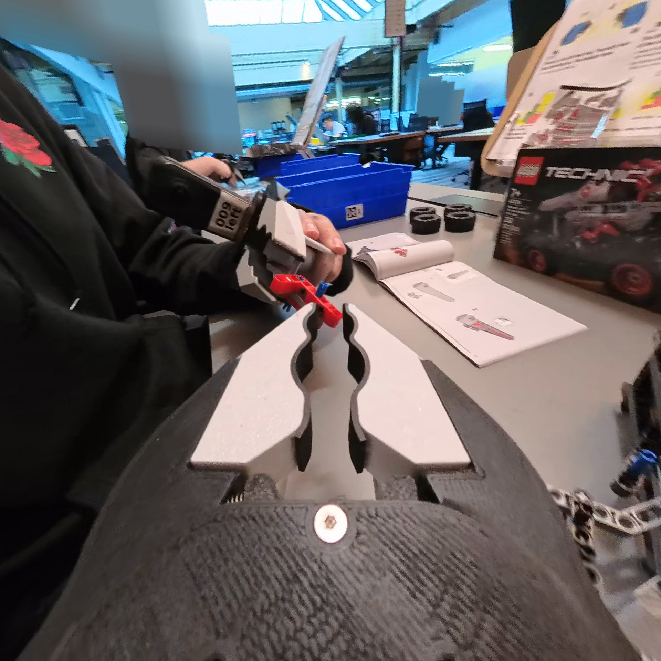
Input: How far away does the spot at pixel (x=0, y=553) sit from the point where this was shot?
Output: 17.7cm
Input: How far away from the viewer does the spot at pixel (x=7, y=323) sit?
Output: 17.9cm
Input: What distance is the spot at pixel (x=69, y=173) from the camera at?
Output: 30.1cm
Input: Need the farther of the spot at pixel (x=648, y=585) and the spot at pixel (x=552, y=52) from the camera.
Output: the spot at pixel (x=552, y=52)
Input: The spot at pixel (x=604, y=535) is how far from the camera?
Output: 14.1cm
